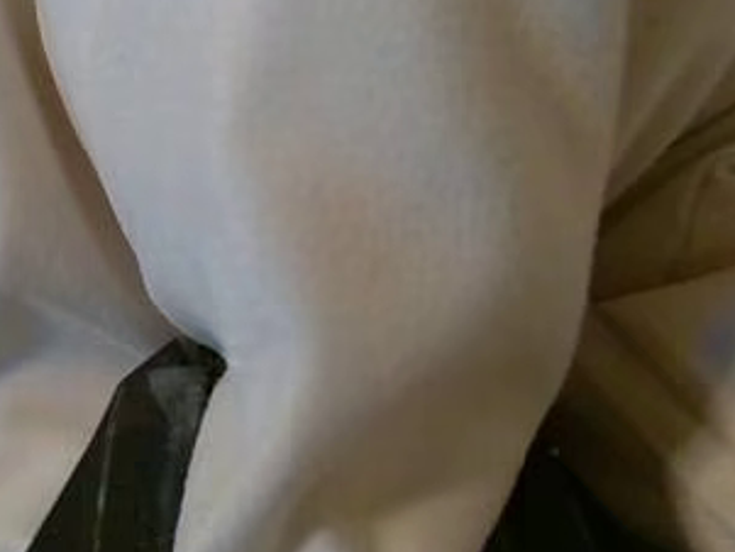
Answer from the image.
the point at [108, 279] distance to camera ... 0.097 meters
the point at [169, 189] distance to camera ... 0.069 meters
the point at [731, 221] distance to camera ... 0.089 meters
